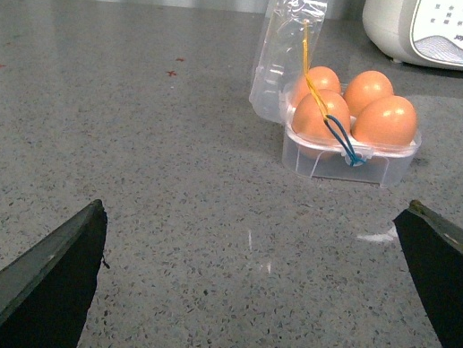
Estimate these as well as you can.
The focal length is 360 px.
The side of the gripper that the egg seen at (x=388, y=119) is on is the right.
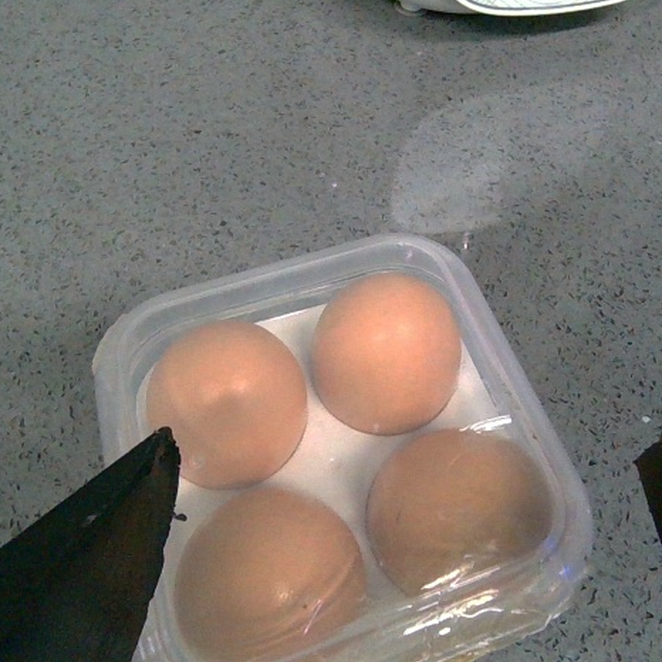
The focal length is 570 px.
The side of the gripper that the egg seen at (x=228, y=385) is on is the left.
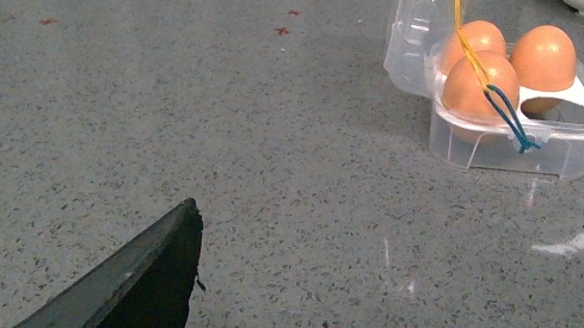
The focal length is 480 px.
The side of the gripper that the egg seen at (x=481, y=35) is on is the right.
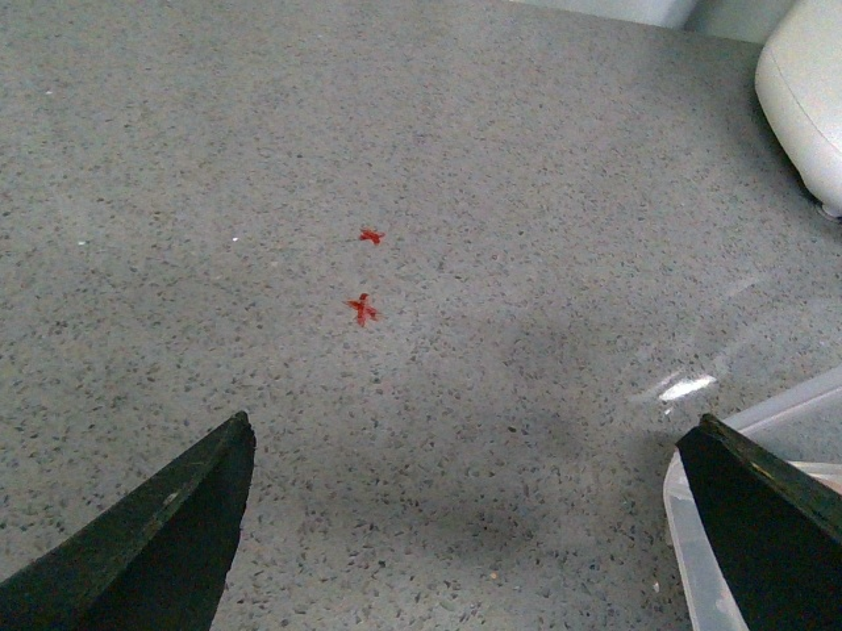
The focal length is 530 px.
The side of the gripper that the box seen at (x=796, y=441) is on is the right.
